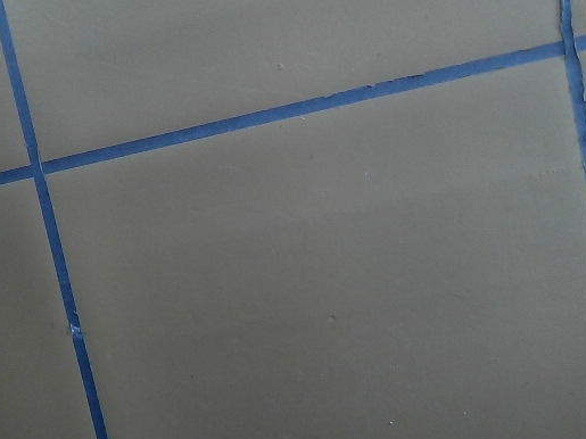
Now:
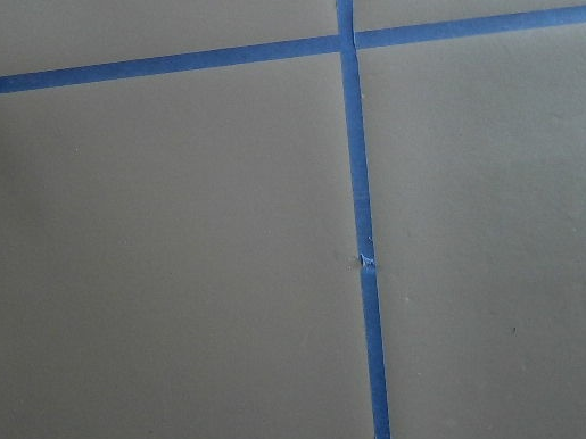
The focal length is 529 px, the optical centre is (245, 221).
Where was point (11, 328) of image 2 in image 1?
out of view
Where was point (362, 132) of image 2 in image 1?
[57, 234]
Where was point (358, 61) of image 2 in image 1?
[47, 183]
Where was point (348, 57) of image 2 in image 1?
[39, 180]
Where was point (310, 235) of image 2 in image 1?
[33, 313]
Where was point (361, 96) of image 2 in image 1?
[52, 208]
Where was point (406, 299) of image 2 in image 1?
[108, 357]
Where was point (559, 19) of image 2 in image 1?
[185, 137]
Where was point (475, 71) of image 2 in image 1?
[130, 182]
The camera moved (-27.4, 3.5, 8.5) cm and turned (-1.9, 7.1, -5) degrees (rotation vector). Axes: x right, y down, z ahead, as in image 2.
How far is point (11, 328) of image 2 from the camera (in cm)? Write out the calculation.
Same point in image 1: out of view, so can't triangulate
Depth by eye ≈ 34.2 cm
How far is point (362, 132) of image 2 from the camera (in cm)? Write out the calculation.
Same point in image 1: (57, 234)
Lens distortion: small
With the camera's turn undone = (57, 234) rotated by (1.9, -7.1, 5) degrees = (-20, 196)
Shift in x = -20 - 362 = -382 px
Pixels from centre = -20 - 245 = -265 px
Depth = (focal length · move right - pixels from centre · move ahead) / shift = (529 · (-27.4) - (-265) · 8.5) / (-382) = (-14494.6 - (-2252.5)) / (-382) = -12242.1 / (-382) = 32.0 cm
